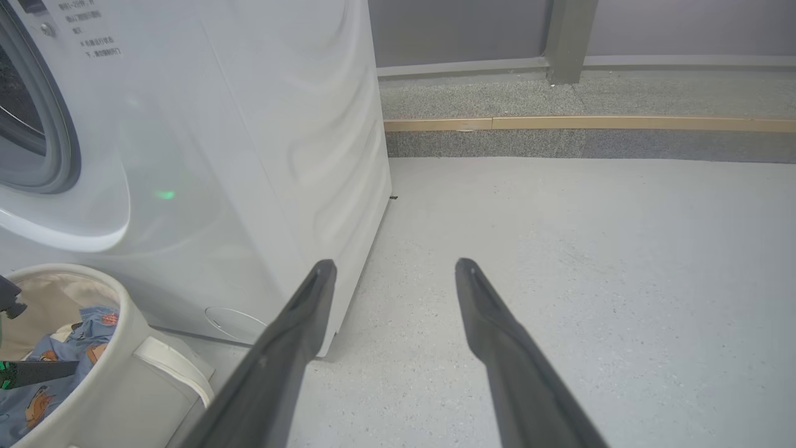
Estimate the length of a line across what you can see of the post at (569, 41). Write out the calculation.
Physical size ~ 10.8 cm
Edge pixels: (547, 37), (587, 44)
Apparent size = sqrt((587 - 547)**2 + (44 - 37)**2) = 41 px
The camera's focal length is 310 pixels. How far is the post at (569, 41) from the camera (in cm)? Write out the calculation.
Distance from the camera = focal length * physical size / apparent size = 310 * 10.8 / 41 = 81.7 cm
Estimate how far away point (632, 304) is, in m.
0.486
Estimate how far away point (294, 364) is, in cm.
8.0
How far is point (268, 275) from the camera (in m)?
0.316
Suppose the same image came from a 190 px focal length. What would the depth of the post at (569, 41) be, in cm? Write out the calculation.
Distance from the camera = focal length * physical size / apparent size = 190 * 10.8 / 41 = 50.0 cm
